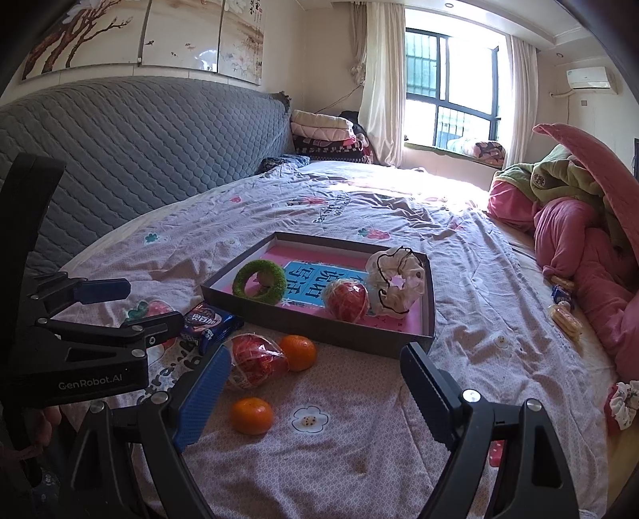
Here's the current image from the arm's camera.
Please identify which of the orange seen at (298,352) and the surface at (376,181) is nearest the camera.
the orange seen at (298,352)
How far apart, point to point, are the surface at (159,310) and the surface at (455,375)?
approx. 38.6 cm
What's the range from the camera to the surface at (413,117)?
approx. 265.3 cm
